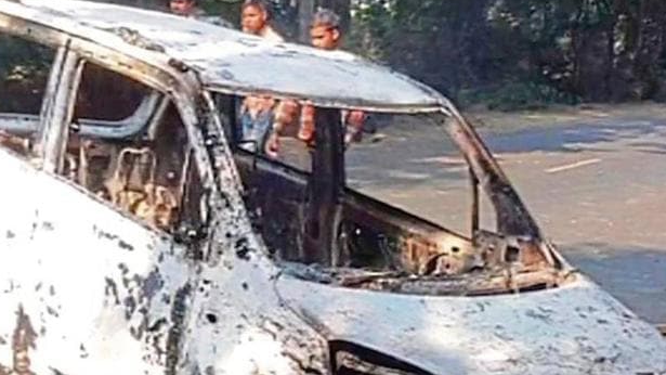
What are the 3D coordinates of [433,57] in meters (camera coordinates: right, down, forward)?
(1.90, -2.45, 29.25)

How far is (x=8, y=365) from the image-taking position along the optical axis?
19.7ft

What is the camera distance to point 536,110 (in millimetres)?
27188

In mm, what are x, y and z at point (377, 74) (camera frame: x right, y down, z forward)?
(188, -478, 6543)

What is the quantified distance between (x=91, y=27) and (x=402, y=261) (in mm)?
1702

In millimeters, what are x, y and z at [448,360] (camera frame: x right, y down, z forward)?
(379, 565, 5067)

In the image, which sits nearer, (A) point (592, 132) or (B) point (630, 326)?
(B) point (630, 326)

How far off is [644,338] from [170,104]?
203 cm

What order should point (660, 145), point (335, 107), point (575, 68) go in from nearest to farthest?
point (335, 107) → point (660, 145) → point (575, 68)

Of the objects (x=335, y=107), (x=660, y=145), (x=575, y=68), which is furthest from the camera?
(x=575, y=68)

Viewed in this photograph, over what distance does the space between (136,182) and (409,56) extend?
2241cm

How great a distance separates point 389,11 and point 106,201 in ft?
78.6

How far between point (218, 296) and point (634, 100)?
87.2 ft

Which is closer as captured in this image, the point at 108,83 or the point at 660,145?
the point at 108,83

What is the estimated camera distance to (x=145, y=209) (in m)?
6.06

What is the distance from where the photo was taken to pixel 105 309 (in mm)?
5621

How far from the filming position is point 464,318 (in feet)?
17.7

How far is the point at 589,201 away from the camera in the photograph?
15126mm

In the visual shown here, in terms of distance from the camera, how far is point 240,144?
22.8ft

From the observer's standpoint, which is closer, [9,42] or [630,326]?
[630,326]

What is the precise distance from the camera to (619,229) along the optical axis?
13.5 m

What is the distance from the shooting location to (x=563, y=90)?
30.2 m

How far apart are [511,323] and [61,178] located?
1.86 metres
